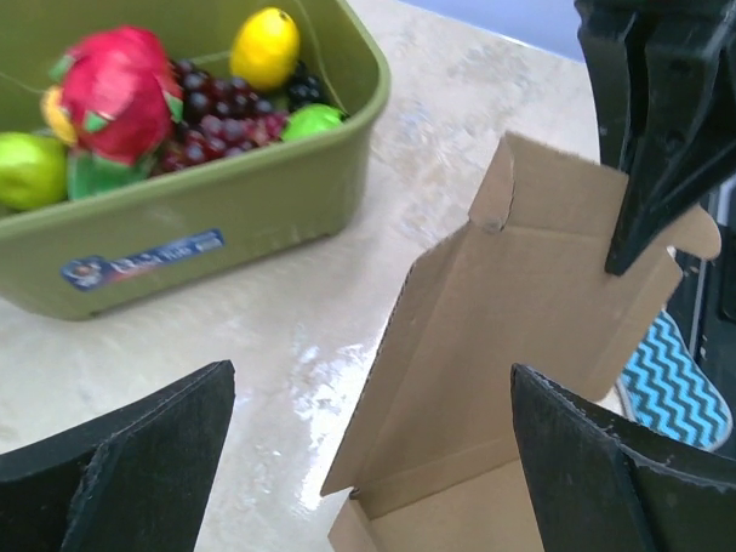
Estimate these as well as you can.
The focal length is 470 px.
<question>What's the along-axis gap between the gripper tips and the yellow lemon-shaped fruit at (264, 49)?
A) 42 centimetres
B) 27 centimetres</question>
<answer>A)</answer>
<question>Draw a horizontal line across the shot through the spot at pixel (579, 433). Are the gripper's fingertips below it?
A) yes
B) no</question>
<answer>B)</answer>
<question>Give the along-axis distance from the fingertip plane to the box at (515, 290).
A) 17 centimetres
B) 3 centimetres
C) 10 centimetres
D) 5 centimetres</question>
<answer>D)</answer>
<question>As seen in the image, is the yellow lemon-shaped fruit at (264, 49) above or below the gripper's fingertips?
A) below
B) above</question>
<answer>B)</answer>
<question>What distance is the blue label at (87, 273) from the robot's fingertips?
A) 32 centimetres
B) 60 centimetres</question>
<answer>A)</answer>
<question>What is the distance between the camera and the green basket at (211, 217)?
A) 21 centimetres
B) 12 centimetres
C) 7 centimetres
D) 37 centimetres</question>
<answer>D)</answer>
